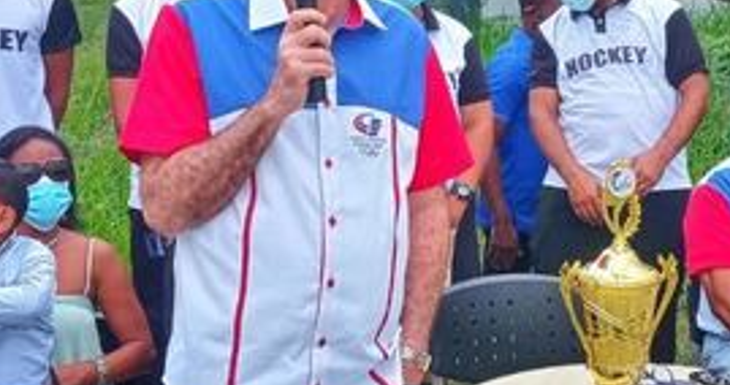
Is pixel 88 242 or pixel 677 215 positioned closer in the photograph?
pixel 88 242

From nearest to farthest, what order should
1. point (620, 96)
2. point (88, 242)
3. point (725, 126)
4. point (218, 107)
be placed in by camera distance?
point (218, 107), point (88, 242), point (620, 96), point (725, 126)

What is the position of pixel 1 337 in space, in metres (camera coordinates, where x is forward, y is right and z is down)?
(3.08, -0.78, 0.31)

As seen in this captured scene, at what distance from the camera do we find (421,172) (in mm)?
2455

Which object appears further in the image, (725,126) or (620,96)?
(725,126)

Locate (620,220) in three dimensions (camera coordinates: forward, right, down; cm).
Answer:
(268, 50, 6)

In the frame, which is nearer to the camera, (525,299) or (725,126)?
(525,299)

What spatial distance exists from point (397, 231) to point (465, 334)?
50.6 inches

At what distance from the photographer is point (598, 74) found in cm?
423

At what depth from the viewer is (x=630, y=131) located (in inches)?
165

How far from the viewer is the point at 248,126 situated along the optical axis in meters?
2.09

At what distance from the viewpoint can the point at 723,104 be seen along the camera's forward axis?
7.64 m

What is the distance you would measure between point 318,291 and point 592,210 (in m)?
2.06

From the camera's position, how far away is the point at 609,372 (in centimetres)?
249

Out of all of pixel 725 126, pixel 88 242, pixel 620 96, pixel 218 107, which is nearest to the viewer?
pixel 218 107

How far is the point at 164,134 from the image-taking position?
224 centimetres

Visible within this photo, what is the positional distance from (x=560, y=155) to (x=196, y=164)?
7.43 ft

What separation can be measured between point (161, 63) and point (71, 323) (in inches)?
47.6

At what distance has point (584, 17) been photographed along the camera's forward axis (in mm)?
4295

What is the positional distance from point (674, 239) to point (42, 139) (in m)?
1.99

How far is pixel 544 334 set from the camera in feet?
11.9

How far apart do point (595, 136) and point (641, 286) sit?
6.08ft

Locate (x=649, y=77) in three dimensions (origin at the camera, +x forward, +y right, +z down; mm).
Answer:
(4221, 890, -359)
